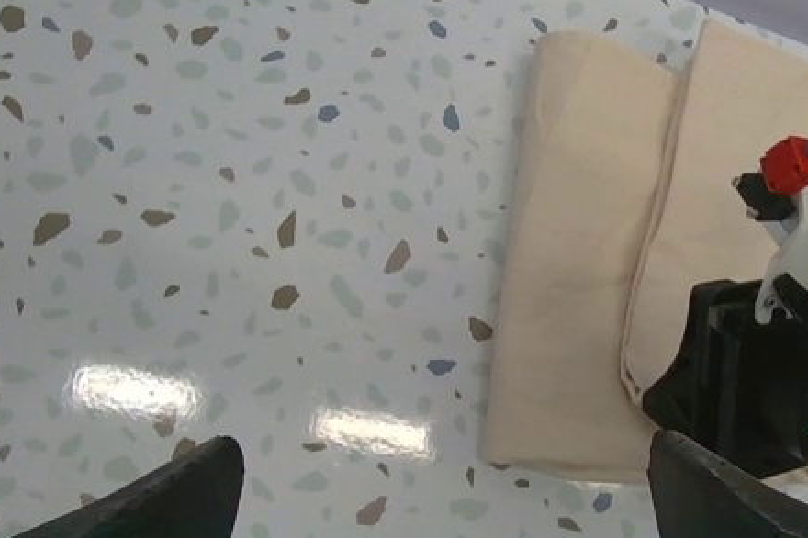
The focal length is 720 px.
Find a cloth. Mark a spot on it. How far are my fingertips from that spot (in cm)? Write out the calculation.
Where the fingertips would meet: pixel (446, 443), depth ≈ 14.8 cm
Cloth: pixel (630, 158), depth ≈ 50.8 cm
Forward = object depth − fingertip depth = 50.8 − 14.8 = 36.0 cm
Right of the fingertips ≈ 11.1 cm
Down from the fingertips ≈ -14.3 cm
Straight-line distance = √(forward² + right² + down²) = √(36.0² + 11.1² + (-14.3)²) = 40.3 cm
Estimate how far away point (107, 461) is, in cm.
40.0
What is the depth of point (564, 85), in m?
0.51
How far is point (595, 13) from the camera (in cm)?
58.9
